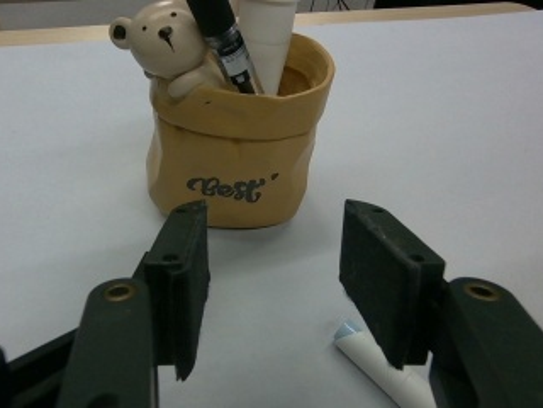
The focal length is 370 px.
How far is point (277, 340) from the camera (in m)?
0.152
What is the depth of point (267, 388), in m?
0.138
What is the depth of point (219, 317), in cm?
15.8
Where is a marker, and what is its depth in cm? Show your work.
Position in the image: (229, 55)
Edges: (213, 51), (241, 39)
Span in pixels = √((241 − 213)² + (51 − 39)²) = 30 px
Real span ≈ 1.0 cm
Depth = focal length × real span / span in pixels = 370 × 1.0 / 30 = 12.3 cm
